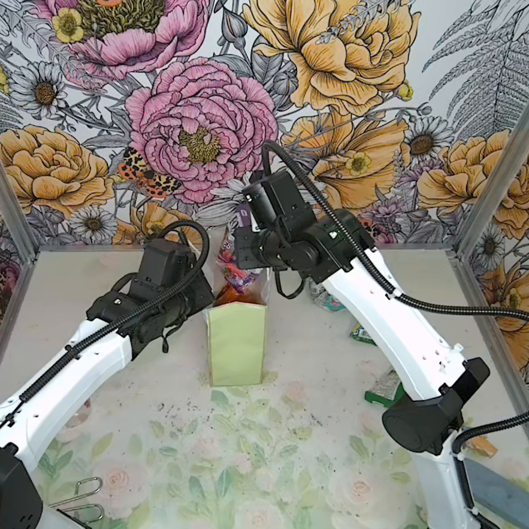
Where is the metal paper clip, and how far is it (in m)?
(65, 503), 0.826 m
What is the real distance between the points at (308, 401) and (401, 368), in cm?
44.3
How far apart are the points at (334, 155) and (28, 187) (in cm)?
74.9
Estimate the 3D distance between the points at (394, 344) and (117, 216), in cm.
87.1
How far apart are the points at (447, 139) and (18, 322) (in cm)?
108.3
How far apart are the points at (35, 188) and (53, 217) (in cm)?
9.3
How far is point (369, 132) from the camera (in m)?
1.017
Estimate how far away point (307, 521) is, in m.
0.806
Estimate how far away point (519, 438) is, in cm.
91.1
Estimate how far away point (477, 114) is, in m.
0.988
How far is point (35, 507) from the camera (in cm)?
46.3
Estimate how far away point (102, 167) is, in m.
1.085
